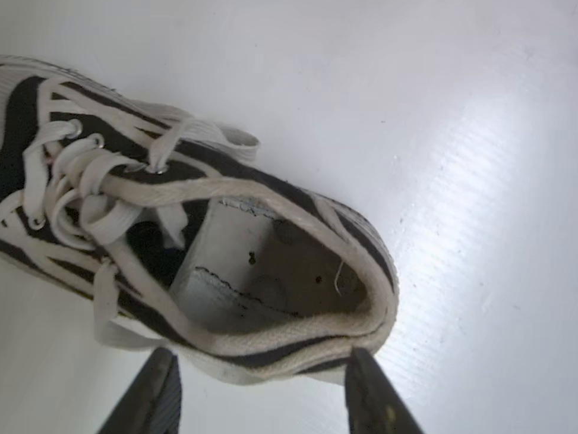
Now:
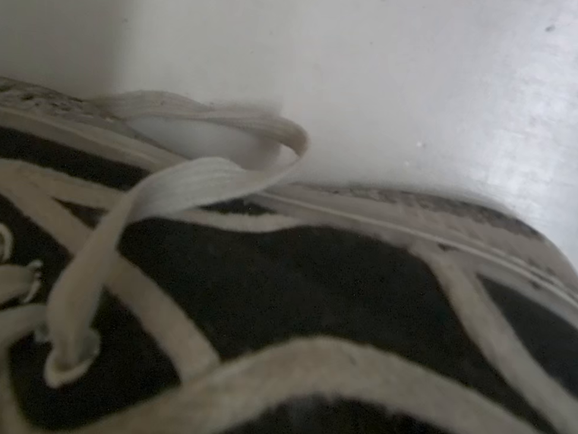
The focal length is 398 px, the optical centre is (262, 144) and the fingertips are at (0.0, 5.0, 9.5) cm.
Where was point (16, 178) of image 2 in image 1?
[112, 115]
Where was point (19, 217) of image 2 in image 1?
[112, 131]
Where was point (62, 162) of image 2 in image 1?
[137, 114]
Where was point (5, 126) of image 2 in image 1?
[93, 98]
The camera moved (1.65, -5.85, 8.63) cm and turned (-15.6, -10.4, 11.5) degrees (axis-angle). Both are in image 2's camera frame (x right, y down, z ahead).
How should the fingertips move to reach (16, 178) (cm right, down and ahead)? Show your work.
Match in image 1: (112, 115)
Lens distortion: small
Corrected for the turn = (112, 115) rotated by (15.6, 10.4, -11.5) degrees = (171, 30)
Shift in x = 171 − 16 = 155 px
Pixels from centre = 171 − 262 = -91 px
Depth = (focal length × move right − pixels from centre × move ahead) ÷ shift = (398 × 1.65 − (-91) × 8.63) ÷ 155 = (656.7 − (-785.33)) ÷ 155 = 1442.03 ÷ 155 = 9.3 cm
Right of the camera = (x − centre x) × depth ÷ focal length = (16 − 262) × 9.3 ÷ 398 = -5.7 cm
Down from the camera = (y − centre y) × depth ÷ focal length = (178 − 144) × 9.3 ÷ 398 = 0.8 cm
From the fingertips = (right, down, depth) − fingertips = (-5.7, 0.8, 9.3) − (0.0, 5.0, 9.5) = (-5.7, -4.2, -0.2) cm
If I closed now, would that point be between the fingertips? no
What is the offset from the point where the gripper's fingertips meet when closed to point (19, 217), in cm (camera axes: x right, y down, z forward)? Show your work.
Match in image 1: (112, 131)
Lens distortion: small
Corrected for the turn = (112, 131) rotated by (15.6, 10.4, -11.5) degrees = (176, 46)
Shift in y = 46 − 217 = -171 px
Pixels from centre = 46 − 144 = -98 px
Depth = (focal length × move down − pixels from centre × move ahead) ÷ shift = (398 × (-5.85) − (-98) × 8.63) ÷ (-171) = (-2328.3 − (-845.74)) ÷ (-171) = -1482.56 ÷ (-171) = 8.7 cm
Right of the camera = (x − centre x) × depth ÷ focal length = (19 − 262) × 8.7 ÷ 398 = -5.3 cm
Down from the camera = (y − centre y) × depth ÷ focal length = (217 − 144) × 8.7 ÷ 398 = 1.6 cm
From the fingertips = (right, down, depth) − fingertips = (-5.3, 1.6, 8.7) − (0.0, 5.0, 9.5) = (-5.3, -3.4, -0.8) cm
If I closed now, would that point be between the fingertips? no
